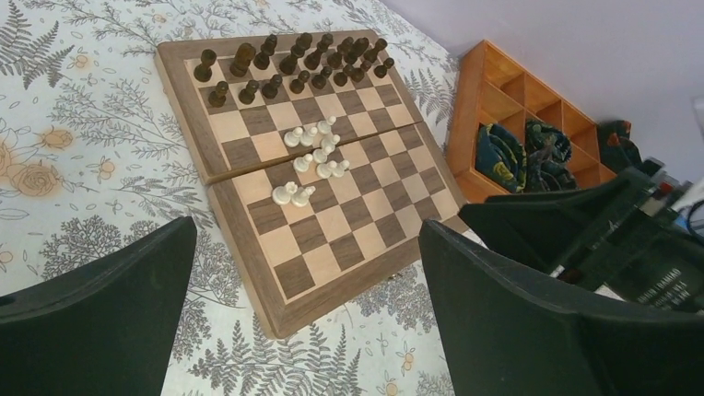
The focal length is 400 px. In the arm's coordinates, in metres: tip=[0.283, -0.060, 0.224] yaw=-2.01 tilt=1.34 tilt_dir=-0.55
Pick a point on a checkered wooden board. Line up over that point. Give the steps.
Checkered wooden board: at (317, 250)
Where the gripper would land: (196, 304)
Error right in the image ≈ 0.099 m
Error up in the image ≈ 0.052 m
Image right, in the arm's axes = (cos(yaw), sin(yaw)) = (cos(-2.01), sin(-2.01)) = (-0.425, -0.905)
Image up, in the arm's axes = (-sin(yaw), cos(yaw)) = (0.905, -0.425)
Move = error right * image right + error up * image up = 0.099 * (-0.425, -0.905) + 0.052 * (0.905, -0.425) = (0.005, -0.112) m
Goal = tip + move = (0.283, -0.060) + (0.005, -0.112) = (0.288, -0.172) m
Length of the move = sqrt(0.005^2 + (-0.112)^2) = 0.112 m
Lined up before moving (within 0.02 m)? 0.112 >= 0.02, so no
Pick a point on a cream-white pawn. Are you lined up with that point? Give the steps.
Cream-white pawn: at (285, 191)
Where the gripper would land: (196, 304)
Error right in the image ≈ 0.061 m
Error up in the image ≈ 0.101 m
Image right, in the arm's axes = (cos(yaw), sin(yaw)) = (cos(-2.01), sin(-2.01)) = (-0.425, -0.905)
Image up, in the arm's axes = (-sin(yaw), cos(yaw)) = (0.905, -0.425)
Move = error right * image right + error up * image up = 0.061 * (-0.425, -0.905) + 0.101 * (0.905, -0.425) = (0.065, -0.098) m
Goal = tip + move = (0.283, -0.060) + (0.065, -0.098) = (0.348, -0.158) m
Length of the move = sqrt(0.065^2 + (-0.098)^2) = 0.118 m
Lined up (within 0.02 m)? 0.118 >= 0.02, so no
